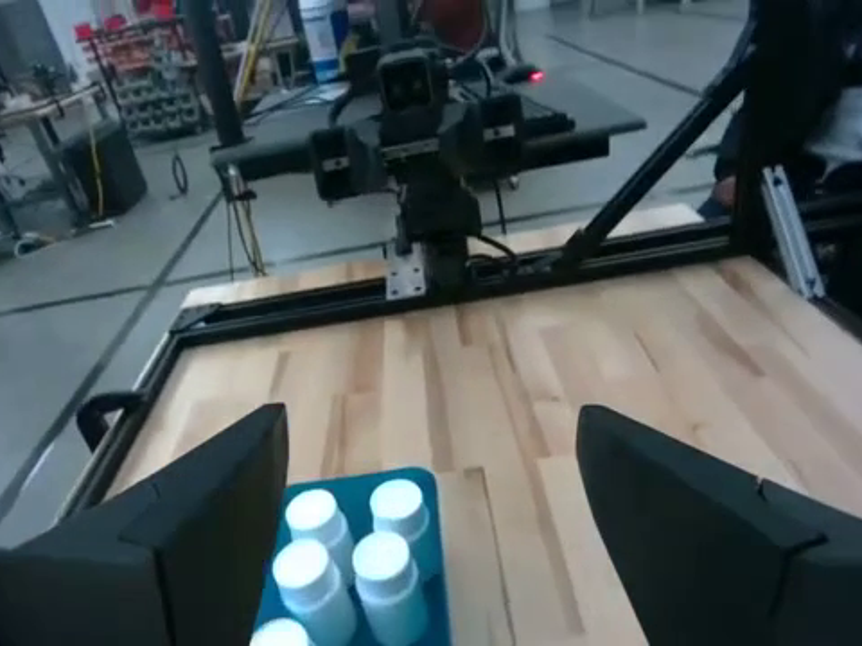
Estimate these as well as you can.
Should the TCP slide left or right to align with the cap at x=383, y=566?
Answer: left
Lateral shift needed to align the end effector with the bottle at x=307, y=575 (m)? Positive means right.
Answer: -0.056
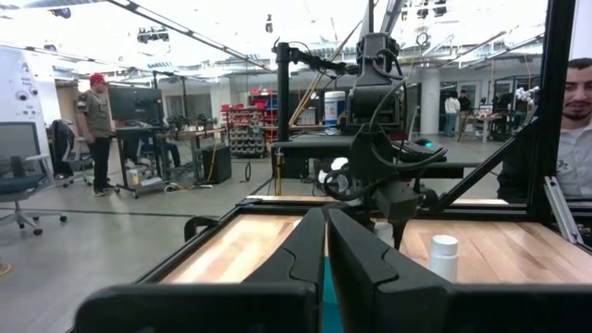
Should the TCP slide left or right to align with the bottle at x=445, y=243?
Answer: right
